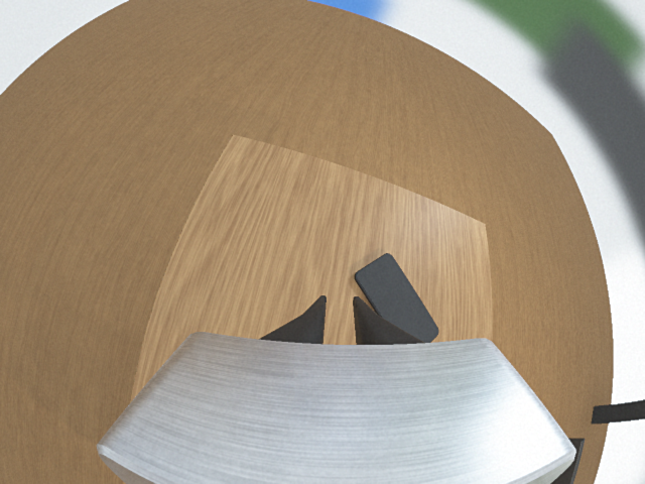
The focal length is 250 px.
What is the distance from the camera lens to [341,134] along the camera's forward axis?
1.428m

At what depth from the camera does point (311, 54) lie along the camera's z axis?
1.811 metres

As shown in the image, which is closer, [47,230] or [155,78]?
[47,230]

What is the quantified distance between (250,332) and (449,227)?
0.395m

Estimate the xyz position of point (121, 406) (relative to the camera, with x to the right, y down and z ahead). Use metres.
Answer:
(-0.783, 0.642, 0.612)

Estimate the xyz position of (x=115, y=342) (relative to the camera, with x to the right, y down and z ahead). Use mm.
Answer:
(-820, 397, 709)

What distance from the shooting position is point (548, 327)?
51.69 inches

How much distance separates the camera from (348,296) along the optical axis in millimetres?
342

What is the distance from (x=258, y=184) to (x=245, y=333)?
0.221 metres

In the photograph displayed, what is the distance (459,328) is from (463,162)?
68.83 inches

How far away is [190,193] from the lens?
104.2 centimetres

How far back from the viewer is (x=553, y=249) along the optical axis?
169.9 cm

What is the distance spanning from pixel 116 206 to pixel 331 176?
1.111 meters

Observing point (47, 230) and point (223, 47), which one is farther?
point (223, 47)

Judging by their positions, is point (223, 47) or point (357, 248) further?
point (223, 47)

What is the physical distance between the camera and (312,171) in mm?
412

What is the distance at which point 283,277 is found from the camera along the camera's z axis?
33.0 centimetres

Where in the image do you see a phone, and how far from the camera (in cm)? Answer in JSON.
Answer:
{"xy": [395, 297], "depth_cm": 35.0}
